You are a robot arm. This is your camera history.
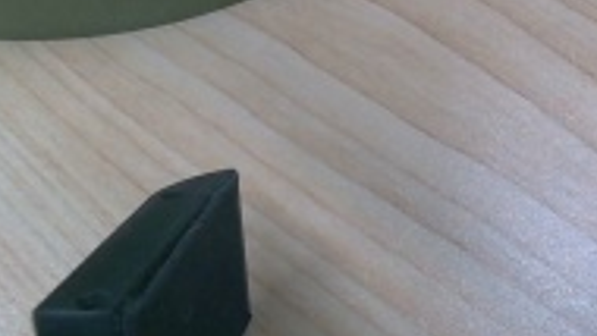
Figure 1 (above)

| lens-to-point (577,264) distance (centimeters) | 10.3 |
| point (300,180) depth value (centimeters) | 11.7 |
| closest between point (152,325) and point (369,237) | point (152,325) |
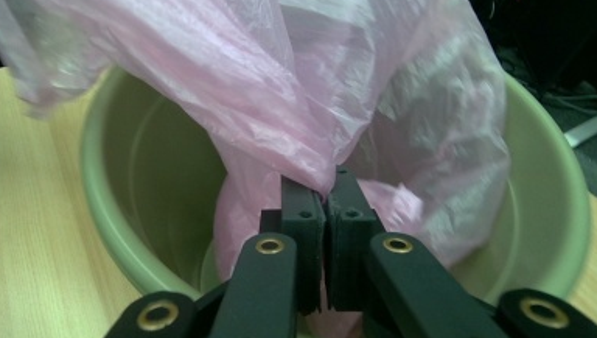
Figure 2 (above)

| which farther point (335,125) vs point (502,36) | point (502,36) |
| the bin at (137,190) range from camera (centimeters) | 17.5 |
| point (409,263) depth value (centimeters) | 6.5 |
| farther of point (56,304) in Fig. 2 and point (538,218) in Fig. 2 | point (56,304) in Fig. 2 |
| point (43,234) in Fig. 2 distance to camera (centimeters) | 30.1 |
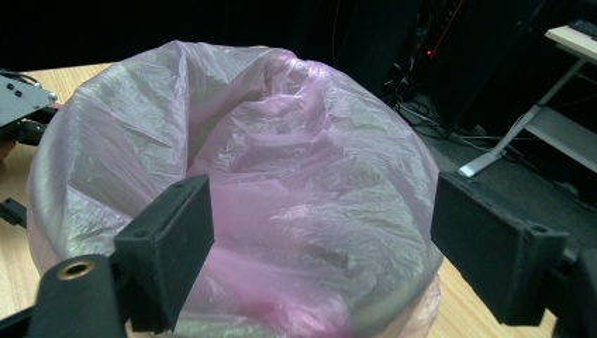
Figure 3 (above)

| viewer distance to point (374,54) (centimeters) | 157.5 |
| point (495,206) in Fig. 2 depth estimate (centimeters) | 17.2 |
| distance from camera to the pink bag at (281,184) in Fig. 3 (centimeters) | 19.6 |
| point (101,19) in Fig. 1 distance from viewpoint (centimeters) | 13.4 |
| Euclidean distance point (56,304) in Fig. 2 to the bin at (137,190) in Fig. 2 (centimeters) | 17.4 |
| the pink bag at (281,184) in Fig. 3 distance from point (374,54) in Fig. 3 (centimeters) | 155.7 |
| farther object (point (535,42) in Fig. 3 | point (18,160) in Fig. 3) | point (535,42) in Fig. 3 |
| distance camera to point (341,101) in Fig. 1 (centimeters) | 12.4 |
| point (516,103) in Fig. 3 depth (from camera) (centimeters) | 170.2 |
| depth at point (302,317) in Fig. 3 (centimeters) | 11.0 |
